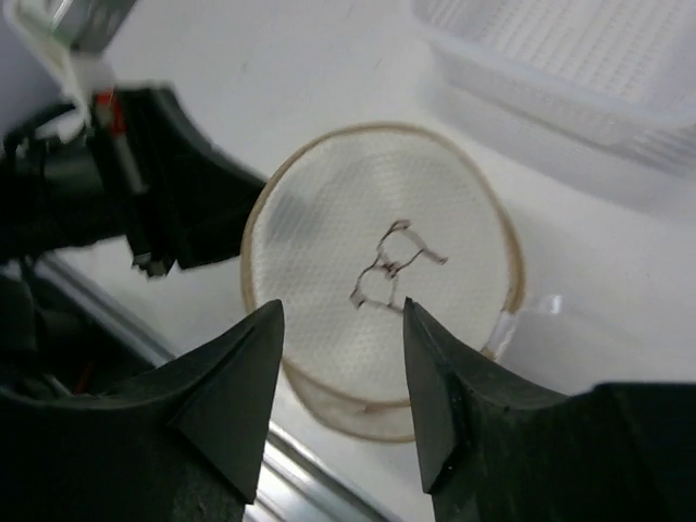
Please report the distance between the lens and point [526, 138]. 16.9 inches.
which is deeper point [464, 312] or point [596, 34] Point [596, 34].
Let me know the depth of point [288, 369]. 9.2 inches.
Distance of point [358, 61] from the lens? 19.5 inches.
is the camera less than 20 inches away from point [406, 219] Yes.
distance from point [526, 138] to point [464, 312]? 10.3 inches.
